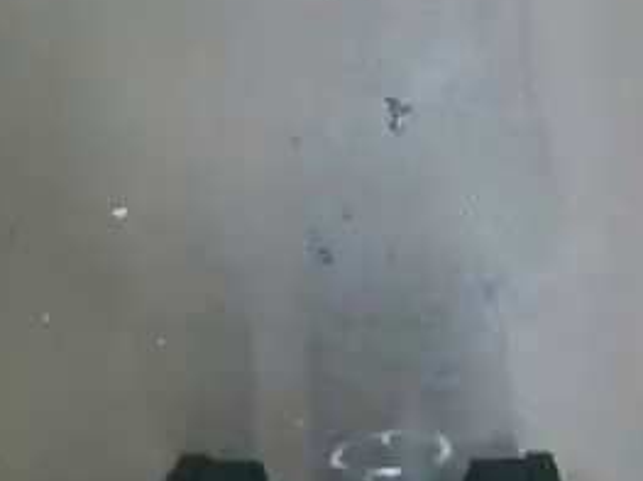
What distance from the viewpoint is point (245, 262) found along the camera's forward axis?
18.9 cm

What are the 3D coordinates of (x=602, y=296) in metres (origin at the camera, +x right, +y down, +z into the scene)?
(0.057, 0.011, 0.186)

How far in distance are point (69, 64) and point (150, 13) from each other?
0.062 feet

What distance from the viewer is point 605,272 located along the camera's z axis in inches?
7.34

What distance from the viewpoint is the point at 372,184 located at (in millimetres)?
190

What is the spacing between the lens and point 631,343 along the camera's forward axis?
185 mm

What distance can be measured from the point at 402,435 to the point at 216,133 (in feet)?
0.231

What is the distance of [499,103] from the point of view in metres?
0.191

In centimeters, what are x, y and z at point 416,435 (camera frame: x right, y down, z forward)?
(1.9, 3.8, 18.5)

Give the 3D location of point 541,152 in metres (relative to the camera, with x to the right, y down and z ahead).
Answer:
(0.045, -0.018, 0.189)

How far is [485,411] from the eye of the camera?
185 millimetres

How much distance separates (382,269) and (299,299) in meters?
0.017

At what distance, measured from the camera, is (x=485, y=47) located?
19.2 cm

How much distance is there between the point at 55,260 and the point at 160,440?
41 millimetres

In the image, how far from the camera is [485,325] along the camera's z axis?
18.6 centimetres

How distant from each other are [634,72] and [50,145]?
119 mm

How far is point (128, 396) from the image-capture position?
0.188m

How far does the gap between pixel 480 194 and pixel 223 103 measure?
0.055m
